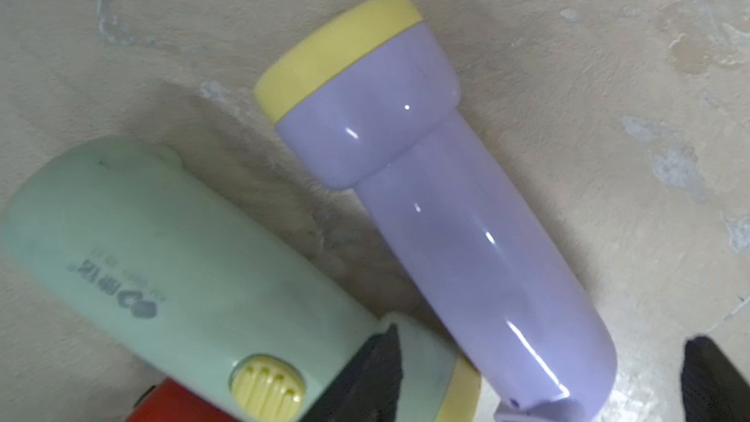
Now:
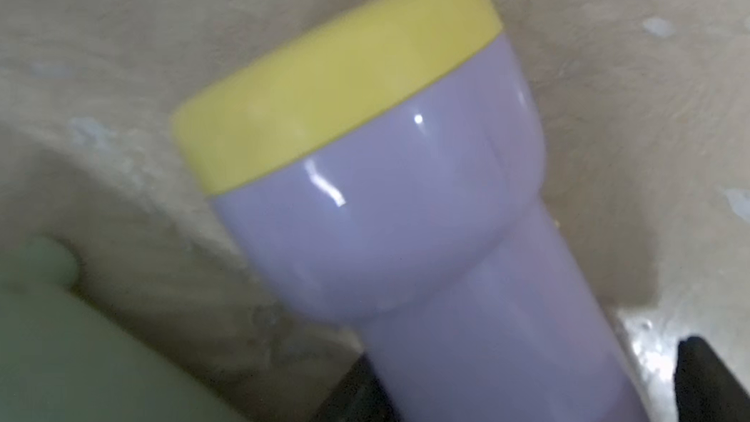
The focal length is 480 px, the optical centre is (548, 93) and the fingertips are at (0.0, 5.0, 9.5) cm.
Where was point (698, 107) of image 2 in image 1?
[598, 64]
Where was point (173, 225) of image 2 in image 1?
[263, 151]
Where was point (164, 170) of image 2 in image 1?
[259, 114]
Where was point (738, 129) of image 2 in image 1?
[625, 77]
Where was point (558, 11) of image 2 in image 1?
[508, 6]
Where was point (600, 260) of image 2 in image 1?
[543, 167]
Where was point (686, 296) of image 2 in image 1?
[602, 191]
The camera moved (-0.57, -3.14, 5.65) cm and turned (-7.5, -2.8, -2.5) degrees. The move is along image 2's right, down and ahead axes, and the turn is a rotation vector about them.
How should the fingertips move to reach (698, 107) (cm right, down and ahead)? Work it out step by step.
Same point in image 1: (598, 64)
Lens distortion: small
Without the rotation = (598, 64) rotated by (7.5, 2.8, 2.5) degrees = (626, 2)
Parallax in y = 2 - 107 = -105 px
Pixels from centre = 2 - 93 = -91 px
Depth = (focal length × move down - pixels from centre × move ahead) / parallax = (480 × (-3.14) - (-91) × 5.65) / (-105) = (-1507.2 - (-514.15)) / (-105) = -993.05 / (-105) = 9.5 cm
Right of the camera = (x - centre x) × depth / focal length = (698 - 548) × 9.5 / 480 = 3.0 cm
Down from the camera = (y - centre y) × depth / focal length = (107 - 93) × 9.5 / 480 = 0.3 cm
From the fingertips = (right, down, depth) - fingertips = (3.0, 0.3, 9.5) - (0.0, 5.0, 9.5) = (3.0, -4.7, 0.0) cm
Would the fingertips close on that exact spot? no
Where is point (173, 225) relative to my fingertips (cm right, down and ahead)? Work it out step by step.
Same point in image 1: (263, 151)
Lens distortion: small
Without the rotation = (263, 151) rotated by (7.5, 2.8, 2.5) degrees = (294, 76)
Parallax in y = 76 - 225 = -149 px
Pixels from centre = 76 - 93 = -17 px
Depth = (focal length × move down - pixels from centre × move ahead) / parallax = (480 × (-3.14) - (-17) × 5.65) / (-149) = (-1507.2 - (-96.05)) / (-149) = -1411.15 / (-149) = 9.5 cm
Right of the camera ≈ -7.4 cm
Down from the camera ≈ 2.4 cm
From the fingertips = (right, down, depth) - fingertips = (-7.4, 2.4, 9.5) - (0.0, 5.0, 9.5) = (-7.4, -2.6, 0.0) cm
Would the fingertips close on that exact spot? no
